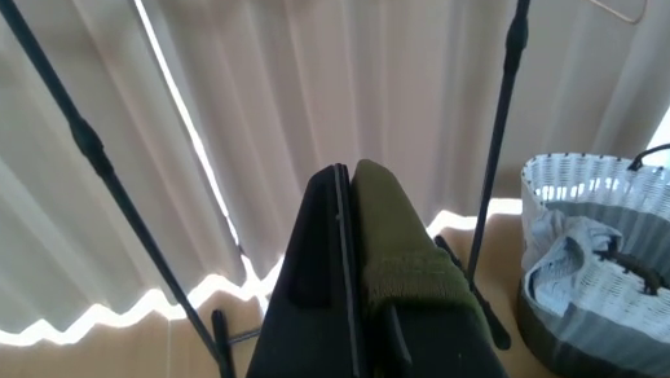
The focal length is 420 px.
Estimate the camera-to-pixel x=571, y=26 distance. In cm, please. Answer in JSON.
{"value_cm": 104.5}

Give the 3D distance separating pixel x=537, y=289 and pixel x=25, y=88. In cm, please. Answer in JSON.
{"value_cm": 106.5}

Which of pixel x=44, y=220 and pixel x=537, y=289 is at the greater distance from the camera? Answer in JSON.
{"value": "pixel x=44, y=220"}

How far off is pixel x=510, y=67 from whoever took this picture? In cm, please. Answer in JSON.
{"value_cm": 77.7}

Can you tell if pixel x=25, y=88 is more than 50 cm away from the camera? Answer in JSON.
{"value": true}

